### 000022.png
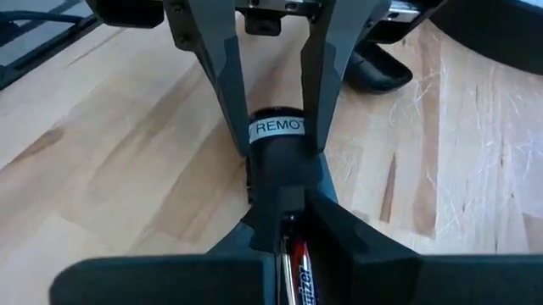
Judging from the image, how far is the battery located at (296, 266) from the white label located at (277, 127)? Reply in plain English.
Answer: About 7.0 centimetres apart.
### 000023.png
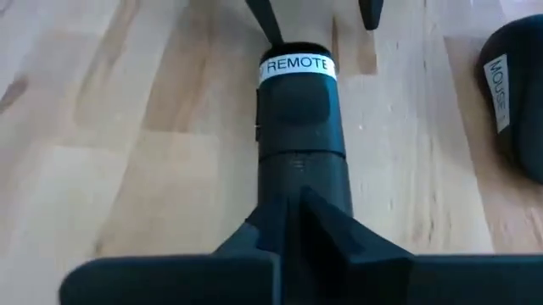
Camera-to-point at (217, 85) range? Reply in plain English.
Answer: That's 15.9 centimetres.
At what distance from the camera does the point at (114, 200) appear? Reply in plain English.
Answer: Roughly 13.2 centimetres.
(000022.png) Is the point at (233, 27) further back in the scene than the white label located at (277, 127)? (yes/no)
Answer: No
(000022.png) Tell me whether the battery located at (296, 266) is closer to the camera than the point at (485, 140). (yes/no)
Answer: Yes
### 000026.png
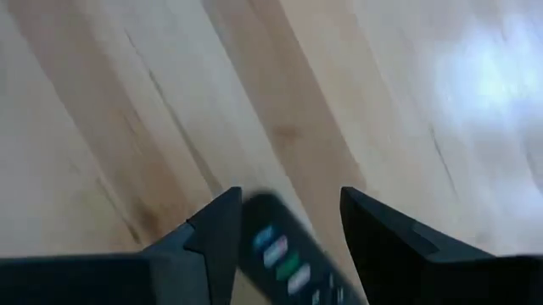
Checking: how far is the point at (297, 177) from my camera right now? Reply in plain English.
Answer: 16.1 centimetres, roughly.
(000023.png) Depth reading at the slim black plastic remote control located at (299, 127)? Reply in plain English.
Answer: It's about 12.3 centimetres away.
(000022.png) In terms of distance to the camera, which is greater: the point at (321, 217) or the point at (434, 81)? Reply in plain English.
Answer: The point at (434, 81), it's more distant.
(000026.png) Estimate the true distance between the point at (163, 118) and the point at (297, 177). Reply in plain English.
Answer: Just about 8.0 centimetres.
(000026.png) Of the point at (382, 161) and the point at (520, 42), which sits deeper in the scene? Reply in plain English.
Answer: The point at (520, 42) is further.
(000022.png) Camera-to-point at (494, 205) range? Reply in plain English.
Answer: Roughly 14.7 centimetres from the viewpoint.
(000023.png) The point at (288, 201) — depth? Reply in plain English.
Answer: Its depth is about 10.3 centimetres.
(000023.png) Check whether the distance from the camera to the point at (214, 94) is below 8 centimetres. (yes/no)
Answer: No
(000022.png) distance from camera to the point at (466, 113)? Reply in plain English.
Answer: Estimated at 18.7 centimetres.
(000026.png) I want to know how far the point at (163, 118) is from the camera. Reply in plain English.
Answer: It's about 14.5 centimetres away.
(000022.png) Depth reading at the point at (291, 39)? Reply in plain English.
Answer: Roughly 22.4 centimetres.
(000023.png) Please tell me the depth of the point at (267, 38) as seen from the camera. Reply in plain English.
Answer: The depth is 15.8 centimetres.
